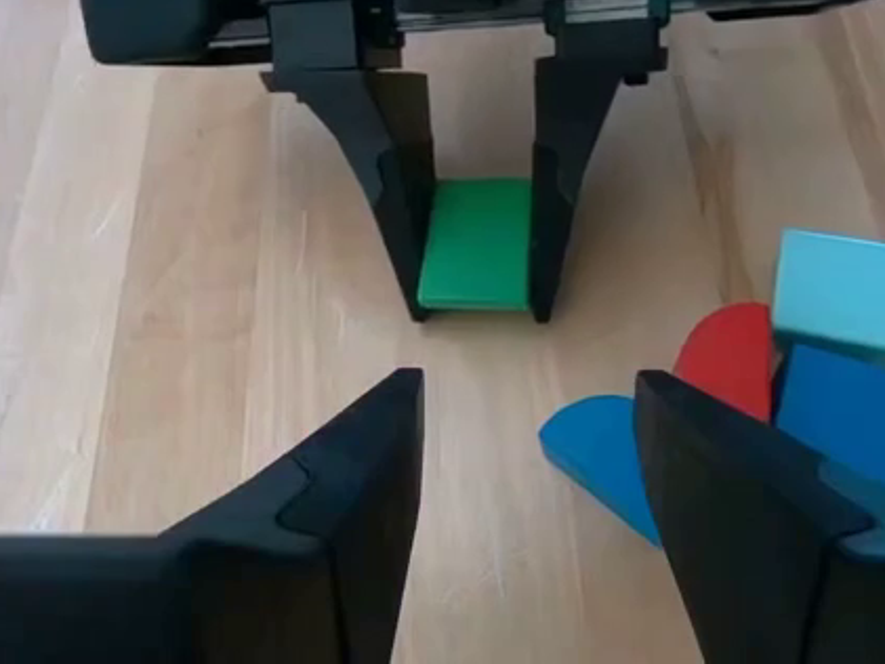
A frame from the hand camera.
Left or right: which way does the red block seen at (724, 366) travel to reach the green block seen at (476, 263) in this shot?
Left
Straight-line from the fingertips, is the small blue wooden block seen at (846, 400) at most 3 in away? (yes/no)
No
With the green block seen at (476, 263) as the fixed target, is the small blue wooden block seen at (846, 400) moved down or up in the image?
Up
